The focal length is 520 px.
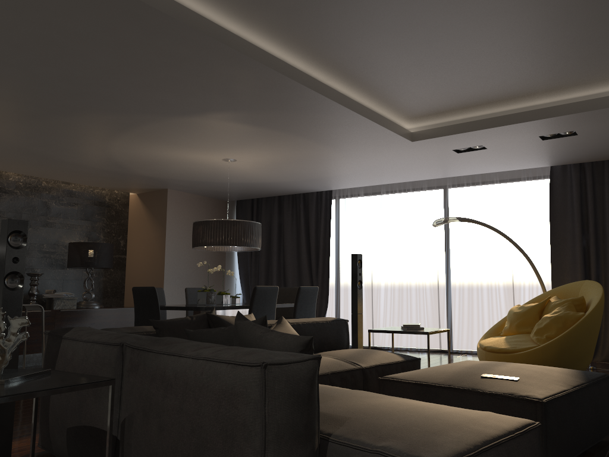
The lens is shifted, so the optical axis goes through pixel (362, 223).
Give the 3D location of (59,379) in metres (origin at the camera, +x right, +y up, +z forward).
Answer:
(-1.22, -0.63, 2.11)

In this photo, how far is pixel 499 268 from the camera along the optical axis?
24.4 ft

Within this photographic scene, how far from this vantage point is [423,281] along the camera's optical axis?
7.96 metres

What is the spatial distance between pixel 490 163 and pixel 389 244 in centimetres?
228

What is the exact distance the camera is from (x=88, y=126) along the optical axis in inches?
199

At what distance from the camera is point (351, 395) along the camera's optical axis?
2.43 meters

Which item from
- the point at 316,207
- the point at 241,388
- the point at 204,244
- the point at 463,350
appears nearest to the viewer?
the point at 241,388

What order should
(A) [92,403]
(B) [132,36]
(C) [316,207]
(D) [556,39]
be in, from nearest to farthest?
(A) [92,403], (B) [132,36], (D) [556,39], (C) [316,207]

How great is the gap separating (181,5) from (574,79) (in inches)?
126

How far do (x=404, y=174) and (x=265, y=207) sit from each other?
3.01m

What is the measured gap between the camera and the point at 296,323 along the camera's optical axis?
168 inches

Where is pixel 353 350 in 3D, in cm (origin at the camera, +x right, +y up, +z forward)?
(-7, -100, 413)

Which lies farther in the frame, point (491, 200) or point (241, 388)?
point (491, 200)

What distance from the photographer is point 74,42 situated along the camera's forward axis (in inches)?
132

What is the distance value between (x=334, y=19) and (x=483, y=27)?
1.02m

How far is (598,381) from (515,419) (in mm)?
1299

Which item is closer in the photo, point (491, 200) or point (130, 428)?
point (130, 428)

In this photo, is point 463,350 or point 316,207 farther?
point 316,207

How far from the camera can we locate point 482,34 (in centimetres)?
368

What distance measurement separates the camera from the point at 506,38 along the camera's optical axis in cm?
373

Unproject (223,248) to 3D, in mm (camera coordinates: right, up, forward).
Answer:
(-1644, -299, 6225)

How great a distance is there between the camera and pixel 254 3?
3257mm

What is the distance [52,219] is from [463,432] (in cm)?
750
